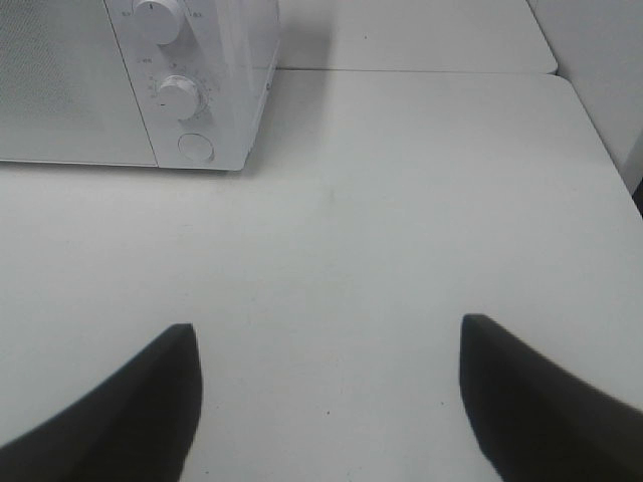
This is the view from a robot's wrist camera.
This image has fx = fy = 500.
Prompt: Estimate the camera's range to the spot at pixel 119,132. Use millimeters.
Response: The spot at pixel 119,132 is at a depth of 514mm.

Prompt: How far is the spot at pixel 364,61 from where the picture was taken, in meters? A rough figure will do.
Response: The distance from the camera to the spot at pixel 364,61 is 0.75m.

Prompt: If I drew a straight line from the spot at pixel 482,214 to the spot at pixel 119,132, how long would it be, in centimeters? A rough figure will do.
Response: Going straight from the spot at pixel 482,214 to the spot at pixel 119,132 covers 38cm.

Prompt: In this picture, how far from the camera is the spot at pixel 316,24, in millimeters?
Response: From the viewpoint of this photo, the spot at pixel 316,24 is 825mm away.

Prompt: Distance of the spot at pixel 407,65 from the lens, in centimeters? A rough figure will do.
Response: From the viewpoint of this photo, the spot at pixel 407,65 is 74cm away.

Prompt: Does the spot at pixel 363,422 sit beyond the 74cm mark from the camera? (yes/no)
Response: No.

